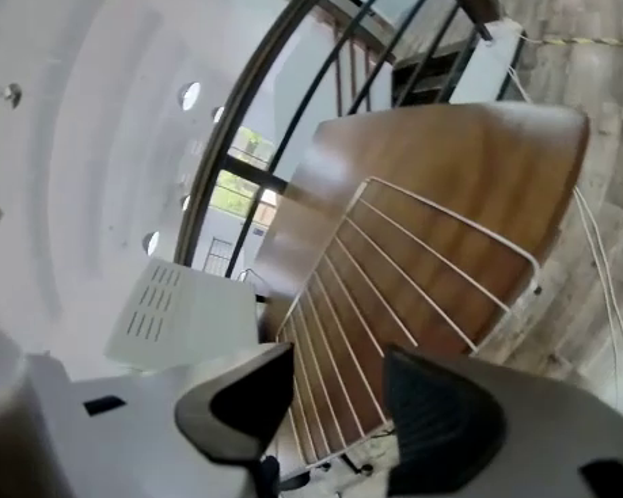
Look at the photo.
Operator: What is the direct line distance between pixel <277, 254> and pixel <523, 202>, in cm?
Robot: 45.6
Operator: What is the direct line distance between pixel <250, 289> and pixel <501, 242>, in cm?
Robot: 48.1
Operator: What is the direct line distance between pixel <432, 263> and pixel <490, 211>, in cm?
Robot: 5.8
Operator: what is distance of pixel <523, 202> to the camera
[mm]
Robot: 87
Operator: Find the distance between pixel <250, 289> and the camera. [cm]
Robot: 48.4
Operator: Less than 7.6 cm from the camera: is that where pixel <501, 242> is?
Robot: no
